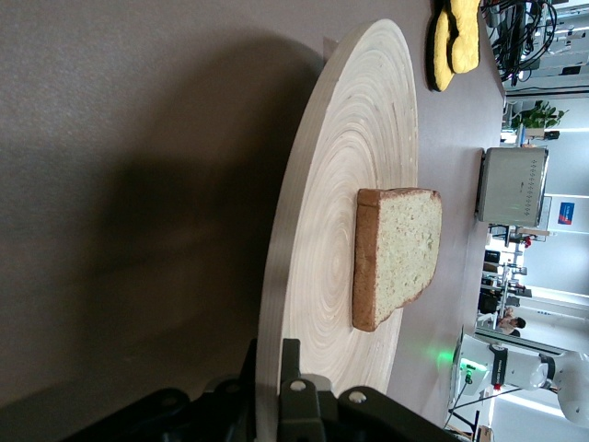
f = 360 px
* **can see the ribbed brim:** No
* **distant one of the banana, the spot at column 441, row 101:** Not in the image
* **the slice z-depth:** 30.4 centimetres
